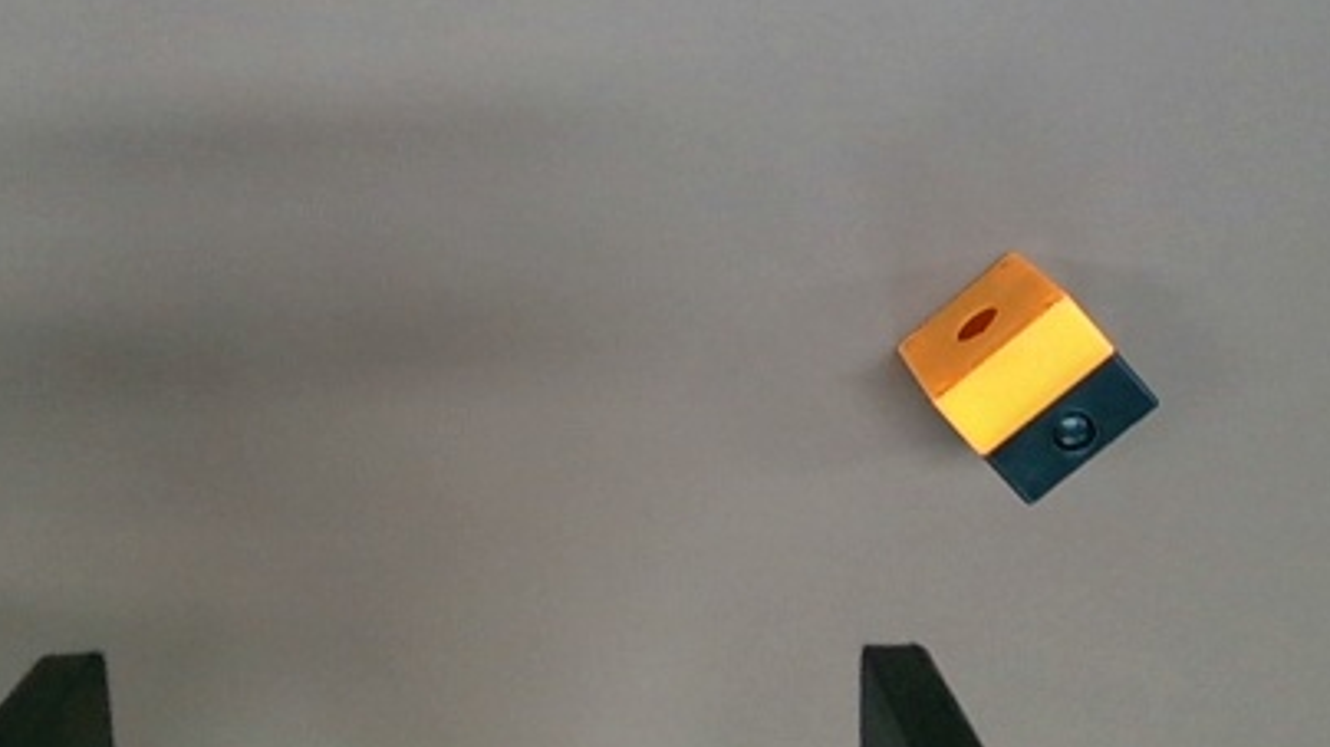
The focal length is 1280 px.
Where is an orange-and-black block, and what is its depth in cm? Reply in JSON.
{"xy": [1012, 360], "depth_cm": 53.4}
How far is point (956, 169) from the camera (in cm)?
59.1
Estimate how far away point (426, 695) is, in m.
0.664
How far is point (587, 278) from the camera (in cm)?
60.8
